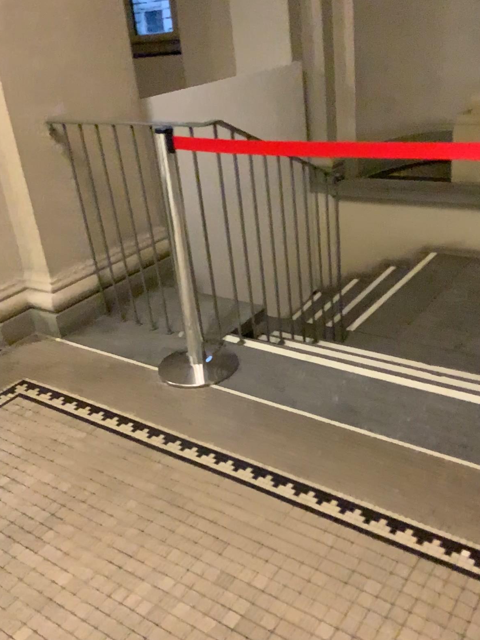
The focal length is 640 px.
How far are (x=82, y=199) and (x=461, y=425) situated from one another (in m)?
2.05

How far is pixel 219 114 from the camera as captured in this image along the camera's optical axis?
4310mm

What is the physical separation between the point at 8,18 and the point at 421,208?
323cm

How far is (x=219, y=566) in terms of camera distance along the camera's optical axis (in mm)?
1785

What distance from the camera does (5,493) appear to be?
7.13ft

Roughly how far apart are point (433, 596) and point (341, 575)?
24cm

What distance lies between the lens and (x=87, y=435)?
2425 mm

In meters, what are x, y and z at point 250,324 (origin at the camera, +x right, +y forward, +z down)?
(0.05, 3.24, 0.02)

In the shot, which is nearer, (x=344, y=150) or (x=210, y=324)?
(x=344, y=150)

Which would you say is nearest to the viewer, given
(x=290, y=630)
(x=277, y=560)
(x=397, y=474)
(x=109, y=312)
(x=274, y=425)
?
(x=290, y=630)

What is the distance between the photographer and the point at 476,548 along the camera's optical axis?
172 cm

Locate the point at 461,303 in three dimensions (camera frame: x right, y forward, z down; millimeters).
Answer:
(1449, 4194, -108)

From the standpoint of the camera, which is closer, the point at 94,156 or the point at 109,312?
the point at 94,156

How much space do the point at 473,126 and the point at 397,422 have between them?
337cm

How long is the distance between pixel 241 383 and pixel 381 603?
1.16 metres

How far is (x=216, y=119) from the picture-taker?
4.29 m

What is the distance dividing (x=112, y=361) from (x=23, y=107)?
1.23 m

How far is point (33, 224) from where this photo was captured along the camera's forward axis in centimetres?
310

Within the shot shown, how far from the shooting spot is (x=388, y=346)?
12.1ft

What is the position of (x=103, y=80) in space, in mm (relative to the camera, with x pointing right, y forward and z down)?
(-695, 3265, -1220)

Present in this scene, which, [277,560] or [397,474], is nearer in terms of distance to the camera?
[277,560]

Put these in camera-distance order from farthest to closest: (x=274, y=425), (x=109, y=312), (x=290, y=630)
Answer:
(x=109, y=312) > (x=274, y=425) > (x=290, y=630)

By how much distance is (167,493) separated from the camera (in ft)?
6.84
